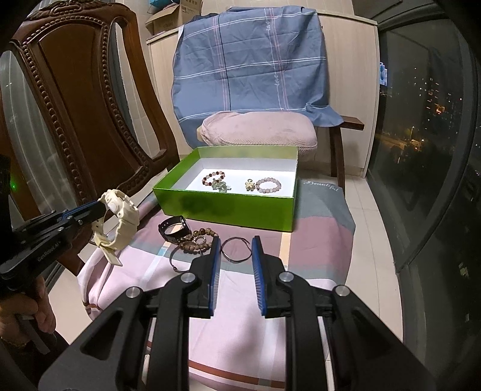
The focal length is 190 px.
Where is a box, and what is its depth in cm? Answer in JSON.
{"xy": [181, 193], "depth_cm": 32.7}
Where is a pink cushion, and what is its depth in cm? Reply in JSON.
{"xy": [226, 128], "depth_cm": 57.0}
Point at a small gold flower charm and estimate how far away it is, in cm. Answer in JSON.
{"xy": [249, 185], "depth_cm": 41.2}
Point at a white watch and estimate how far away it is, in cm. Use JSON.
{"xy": [114, 200], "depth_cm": 15.1}
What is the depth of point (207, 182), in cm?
46.2
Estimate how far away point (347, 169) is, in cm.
112.6
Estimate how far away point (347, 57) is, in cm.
68.9
